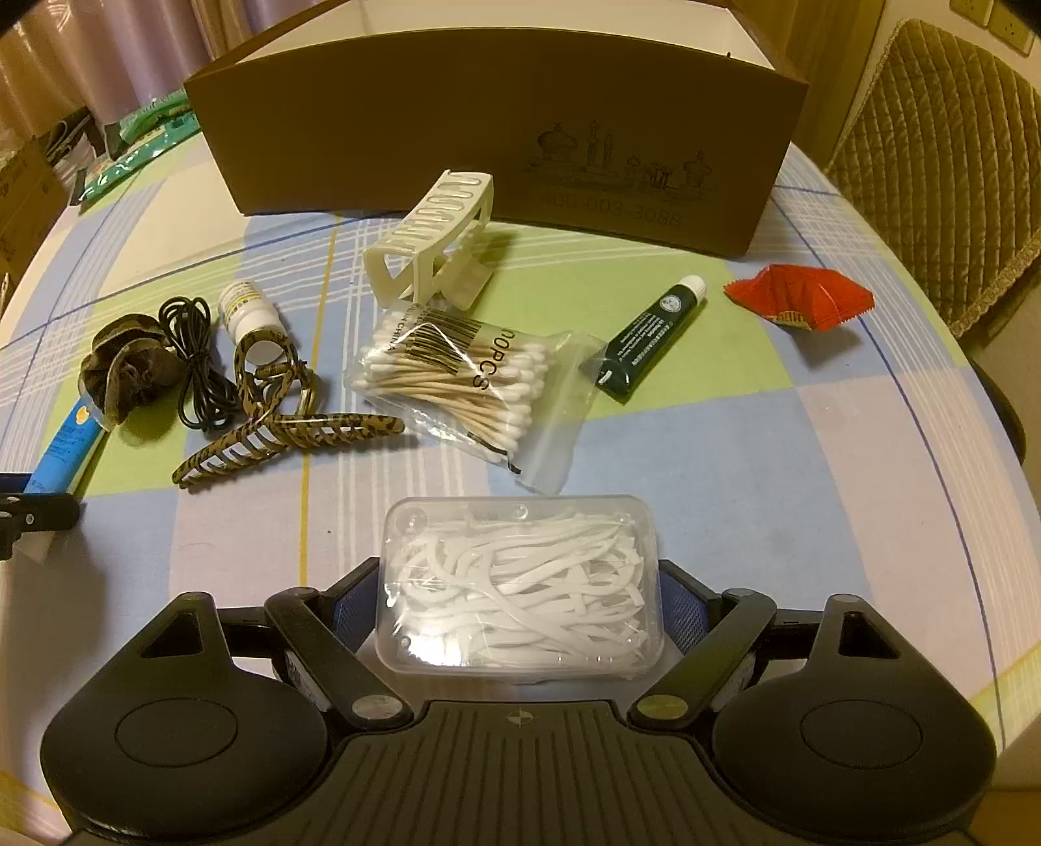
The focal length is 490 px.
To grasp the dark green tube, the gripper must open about 1.9cm.
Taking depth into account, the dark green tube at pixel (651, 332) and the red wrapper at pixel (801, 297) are 7.6cm apart.
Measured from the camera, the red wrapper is 18.9cm away.
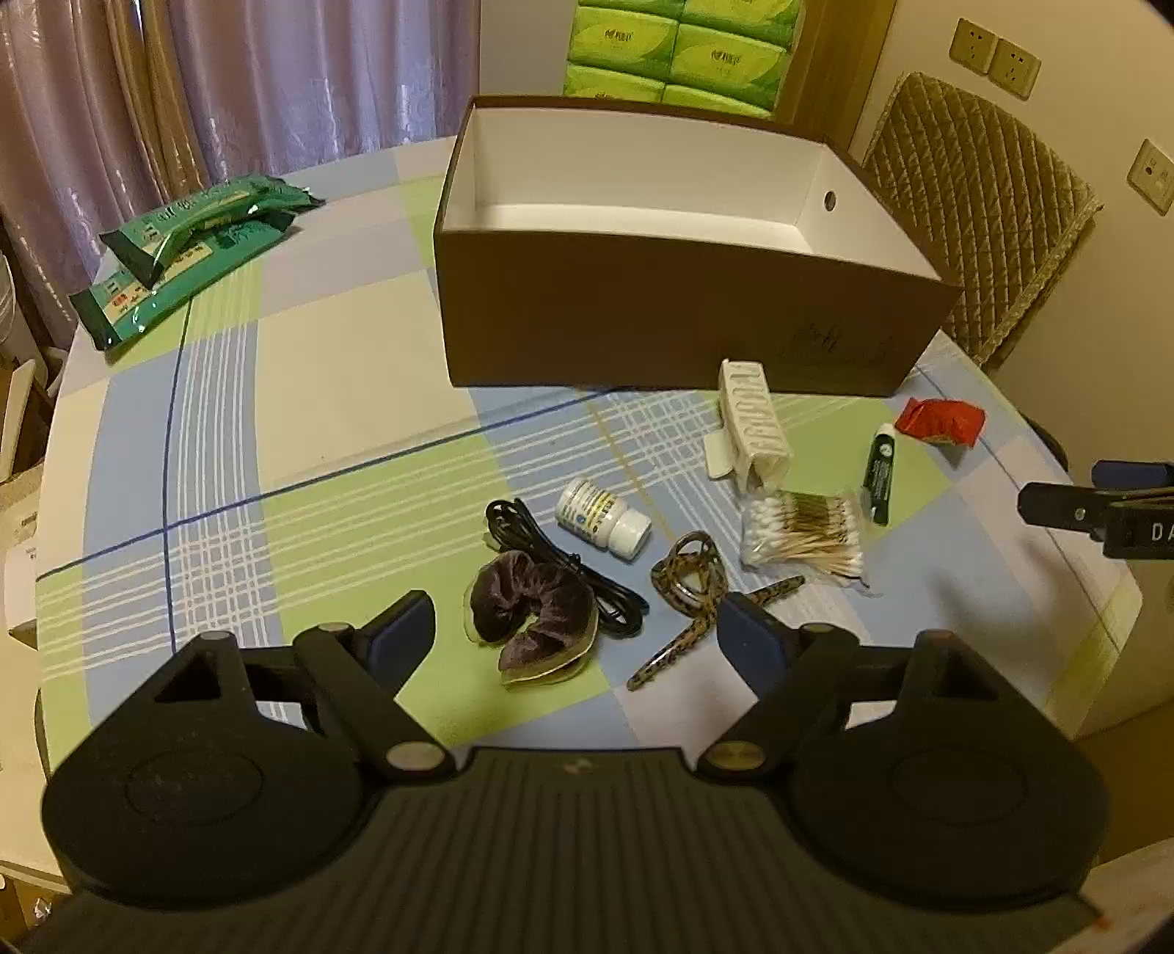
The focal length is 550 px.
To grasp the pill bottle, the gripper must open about 2.8cm.
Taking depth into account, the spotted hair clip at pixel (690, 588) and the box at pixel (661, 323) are 15.0cm apart.
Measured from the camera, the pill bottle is 27.2cm away.
